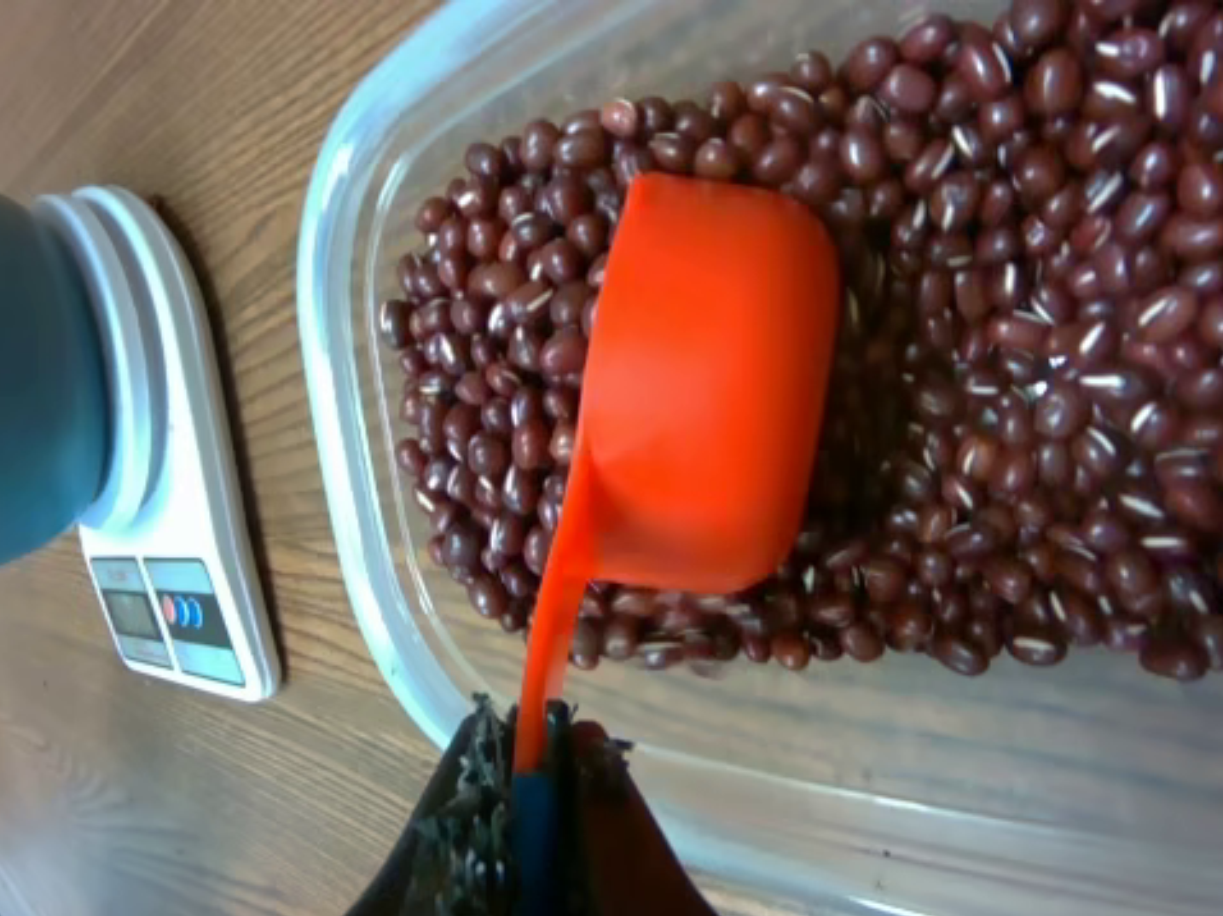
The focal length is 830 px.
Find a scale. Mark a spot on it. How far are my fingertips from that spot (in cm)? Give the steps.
Where the fingertips would meet: at (554, 761), depth ≈ 9.5 cm
Scale: at (162, 525), depth ≈ 34.2 cm
Ahead = object depth - fingertip depth = 34.2 - 9.5 = 24.7 cm
Right of the fingertips ≈ -16.3 cm
Down from the fingertips ≈ -0.6 cm
Total distance = √(ahead² + right² + down²) = √(24.7² + (-16.3)² + (-0.6)²) = 29.6 cm
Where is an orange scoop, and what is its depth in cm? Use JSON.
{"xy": [712, 333], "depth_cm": 10.5}
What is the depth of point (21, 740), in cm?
67.5
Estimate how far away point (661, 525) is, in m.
0.107
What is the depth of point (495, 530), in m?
0.143
